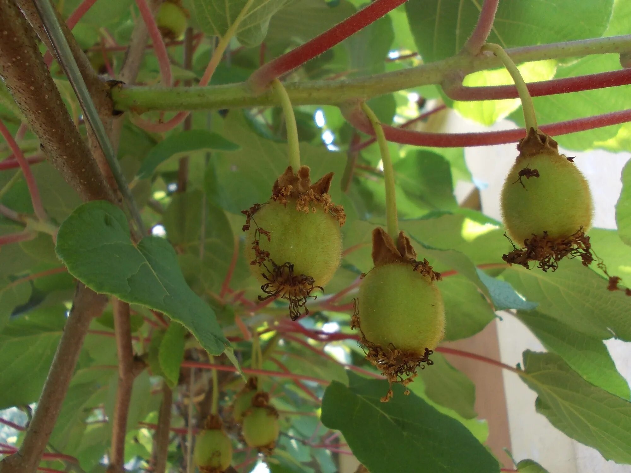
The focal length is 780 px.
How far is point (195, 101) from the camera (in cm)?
24.2
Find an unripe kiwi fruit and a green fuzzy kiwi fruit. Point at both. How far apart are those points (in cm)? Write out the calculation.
Unripe kiwi fruit: at (545, 197), depth ≈ 22.8 cm
Green fuzzy kiwi fruit: at (297, 239), depth ≈ 22.1 cm
Offset in the image plane ≈ 7.4 cm
Depth offset = 22.8 - 22.1 = 0.7 cm
Straight-line distance = √(offset in the image plane² + depth offset²) = √(7.4² + 0.7²) = 7.4 cm
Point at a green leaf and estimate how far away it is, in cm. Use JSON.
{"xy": [133, 268], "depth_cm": 22.0}
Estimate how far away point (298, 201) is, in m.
0.22
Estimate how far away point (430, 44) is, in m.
0.33
